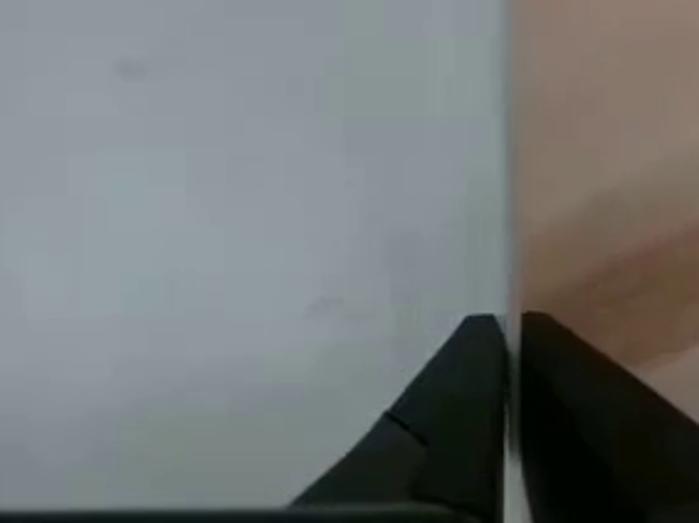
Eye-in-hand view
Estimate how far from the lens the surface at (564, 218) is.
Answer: Close to 7 inches.
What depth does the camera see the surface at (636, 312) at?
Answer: Around 7 inches.
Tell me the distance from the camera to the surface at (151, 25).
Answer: Looks like 8 inches.
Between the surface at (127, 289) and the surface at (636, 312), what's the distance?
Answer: Around 5 inches.
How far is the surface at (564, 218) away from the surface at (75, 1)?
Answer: It comes to 5 inches.
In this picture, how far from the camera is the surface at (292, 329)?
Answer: Roughly 8 inches.
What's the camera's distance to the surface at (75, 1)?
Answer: The depth is 8 inches.
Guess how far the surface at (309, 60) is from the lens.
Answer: Estimated at 8 inches.
